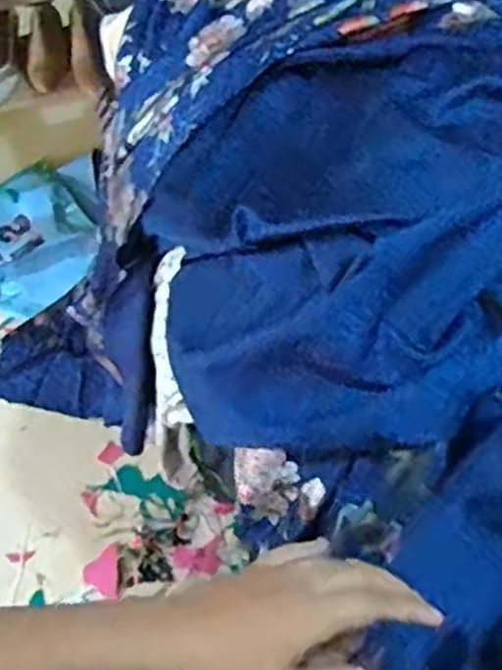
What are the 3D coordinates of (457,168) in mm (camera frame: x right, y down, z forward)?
(169, -137, 640)

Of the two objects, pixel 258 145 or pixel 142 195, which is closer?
pixel 258 145

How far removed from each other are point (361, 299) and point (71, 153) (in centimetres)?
121.2

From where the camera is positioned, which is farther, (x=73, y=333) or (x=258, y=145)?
(x=73, y=333)

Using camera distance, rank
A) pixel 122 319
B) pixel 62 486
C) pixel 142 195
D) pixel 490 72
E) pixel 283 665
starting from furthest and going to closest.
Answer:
pixel 62 486 → pixel 122 319 → pixel 142 195 → pixel 490 72 → pixel 283 665

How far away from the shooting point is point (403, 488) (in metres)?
0.669

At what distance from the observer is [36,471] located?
130.8cm

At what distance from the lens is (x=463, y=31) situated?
0.732 metres

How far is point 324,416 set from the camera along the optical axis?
657 millimetres

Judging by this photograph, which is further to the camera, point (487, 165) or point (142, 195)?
point (142, 195)

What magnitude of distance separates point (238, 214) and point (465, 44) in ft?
0.915

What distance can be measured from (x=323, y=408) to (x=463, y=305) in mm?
141

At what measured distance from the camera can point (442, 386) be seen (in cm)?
66.0

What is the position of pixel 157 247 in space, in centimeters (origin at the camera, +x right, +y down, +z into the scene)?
(-10.8, -10.1, 88.8)

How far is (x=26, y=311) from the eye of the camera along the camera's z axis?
1.421 meters

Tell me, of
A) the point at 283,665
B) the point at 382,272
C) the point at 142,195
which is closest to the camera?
the point at 283,665

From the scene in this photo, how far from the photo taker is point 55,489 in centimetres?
129.9

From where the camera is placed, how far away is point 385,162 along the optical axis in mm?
660

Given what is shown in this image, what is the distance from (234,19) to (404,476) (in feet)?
1.701

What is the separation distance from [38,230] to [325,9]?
32.10 inches

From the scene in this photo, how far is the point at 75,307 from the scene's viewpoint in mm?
1393

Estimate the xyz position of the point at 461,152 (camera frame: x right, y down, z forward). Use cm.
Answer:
(17.6, -15.3, 65.2)

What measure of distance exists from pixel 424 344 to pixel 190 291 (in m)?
0.222
